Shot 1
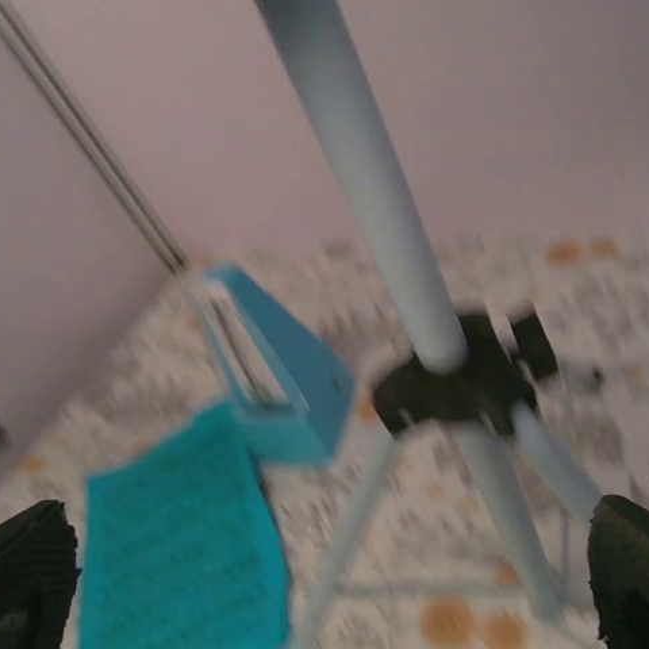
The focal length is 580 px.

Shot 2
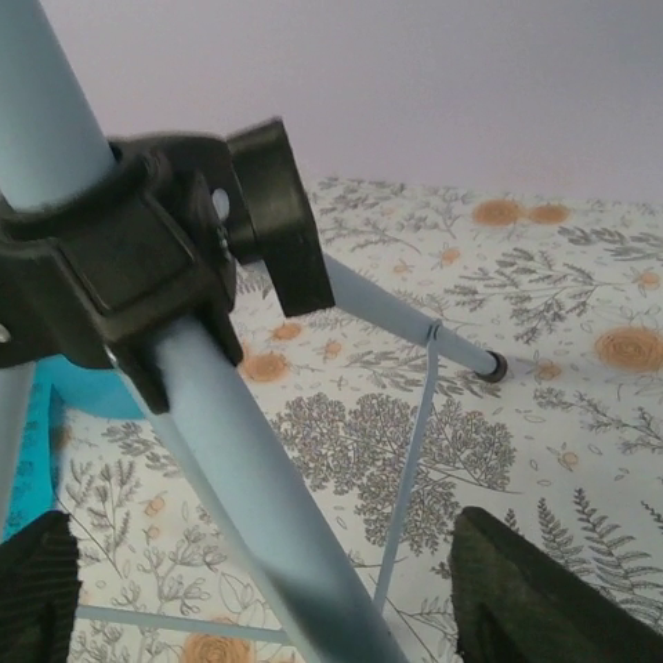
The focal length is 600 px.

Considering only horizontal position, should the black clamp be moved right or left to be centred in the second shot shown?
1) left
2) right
2

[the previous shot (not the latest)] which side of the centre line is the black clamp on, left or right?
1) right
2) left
1

